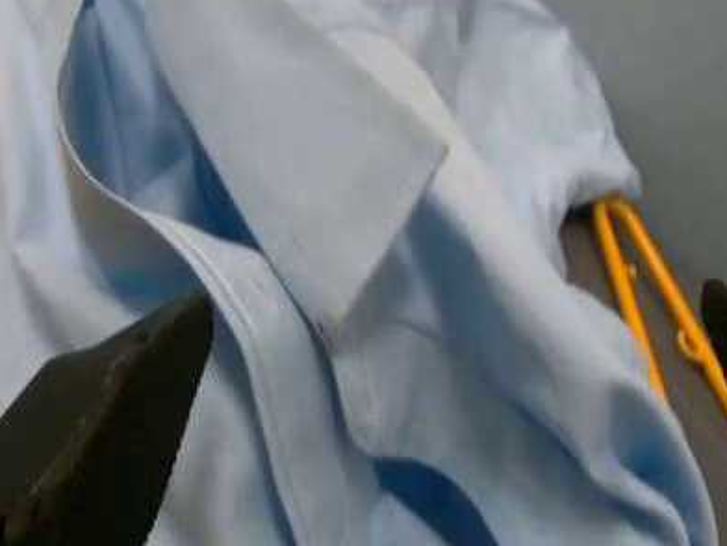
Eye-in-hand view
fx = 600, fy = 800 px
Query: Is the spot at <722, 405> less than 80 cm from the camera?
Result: Yes
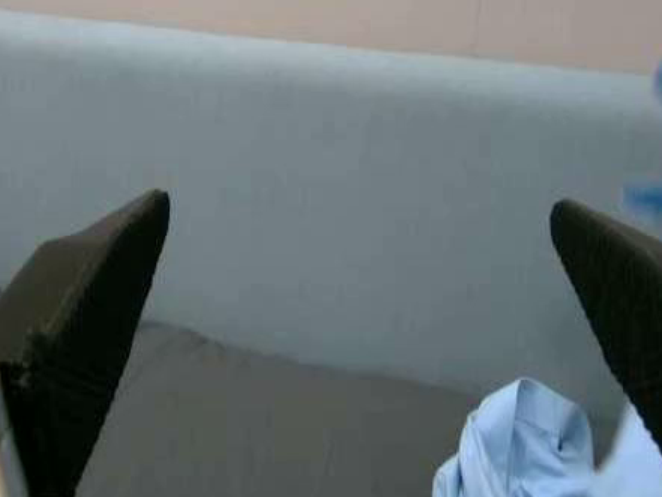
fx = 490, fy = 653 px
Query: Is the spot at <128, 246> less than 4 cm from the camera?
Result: No
